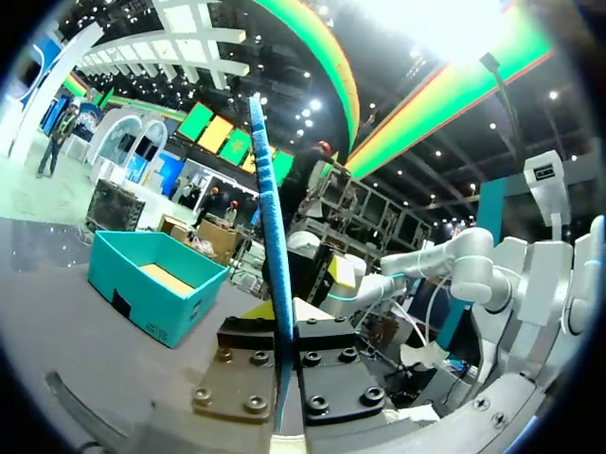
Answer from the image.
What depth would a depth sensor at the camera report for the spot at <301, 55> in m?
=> 3.45 m.
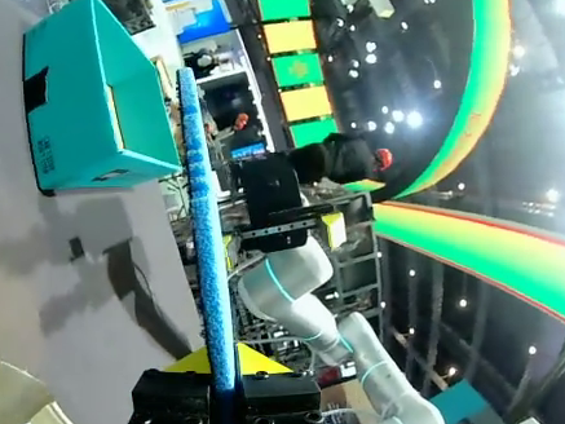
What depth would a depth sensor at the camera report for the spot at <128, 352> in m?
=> 0.38 m.
